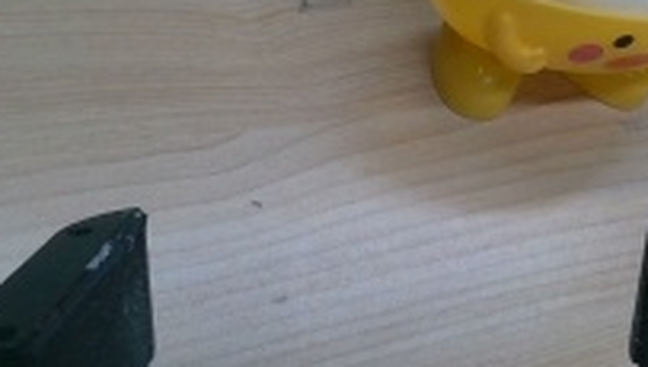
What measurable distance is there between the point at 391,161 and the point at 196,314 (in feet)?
0.264

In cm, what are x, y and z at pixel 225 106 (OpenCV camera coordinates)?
(-3.1, -2.4, 22.1)

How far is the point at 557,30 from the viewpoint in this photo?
0.648 feet

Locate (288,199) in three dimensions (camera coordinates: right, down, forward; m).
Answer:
(-0.010, 0.005, 0.207)

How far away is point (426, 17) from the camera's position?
26.4 centimetres

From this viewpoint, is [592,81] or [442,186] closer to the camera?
[442,186]

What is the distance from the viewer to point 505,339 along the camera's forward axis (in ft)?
0.644

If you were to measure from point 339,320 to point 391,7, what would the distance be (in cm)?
12.9

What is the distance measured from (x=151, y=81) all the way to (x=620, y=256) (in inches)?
6.28

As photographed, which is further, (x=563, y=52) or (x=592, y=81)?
(x=592, y=81)

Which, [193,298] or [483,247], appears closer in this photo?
[193,298]

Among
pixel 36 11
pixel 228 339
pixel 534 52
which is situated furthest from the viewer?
pixel 36 11

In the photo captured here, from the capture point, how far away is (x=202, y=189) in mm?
202

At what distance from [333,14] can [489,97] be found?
6.5 centimetres

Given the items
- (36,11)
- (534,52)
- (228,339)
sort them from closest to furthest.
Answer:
(228,339) → (534,52) → (36,11)

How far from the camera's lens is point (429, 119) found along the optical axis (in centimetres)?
23.6

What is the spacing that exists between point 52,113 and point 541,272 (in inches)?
6.08

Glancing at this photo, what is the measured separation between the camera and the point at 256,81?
0.751ft

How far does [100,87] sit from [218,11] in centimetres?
5.2

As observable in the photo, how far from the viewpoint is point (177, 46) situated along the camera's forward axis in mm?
230

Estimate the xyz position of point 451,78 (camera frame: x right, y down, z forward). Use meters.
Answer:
(0.043, -0.035, 0.236)

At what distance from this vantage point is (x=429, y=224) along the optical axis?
21.2 cm

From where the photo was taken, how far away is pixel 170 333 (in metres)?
0.177
